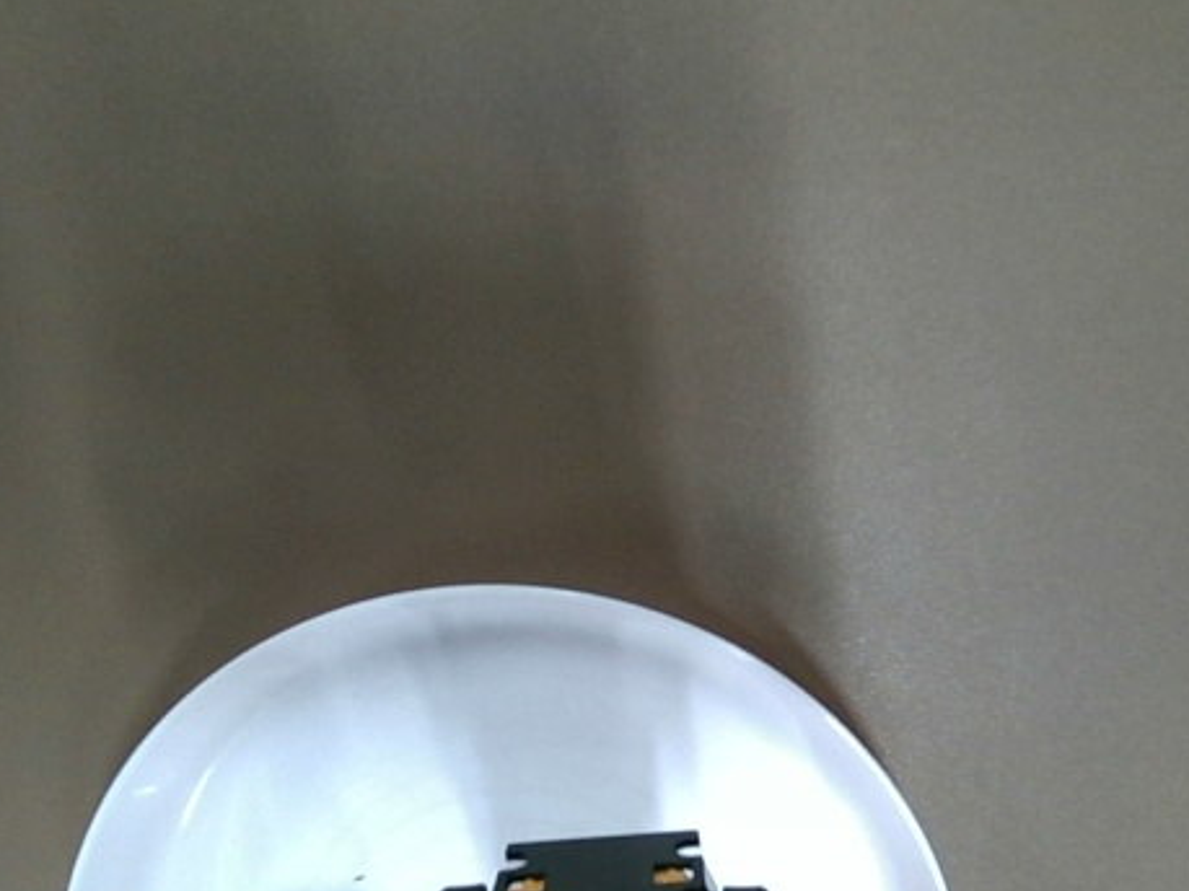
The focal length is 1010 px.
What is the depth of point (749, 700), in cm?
19.7
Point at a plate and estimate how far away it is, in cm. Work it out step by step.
Position in the image: (356, 770)
Edge pixels: (88, 833), (909, 812)
Span in the image = √((909 - 88)² + (833 - 812)²) = 821 px
Physical span ≈ 16.2 cm
Distance = focal length · physical span / span in the image = 1010 · 16.2 / 821 = 19.9 cm
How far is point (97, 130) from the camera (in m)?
0.187
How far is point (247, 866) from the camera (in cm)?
20.9
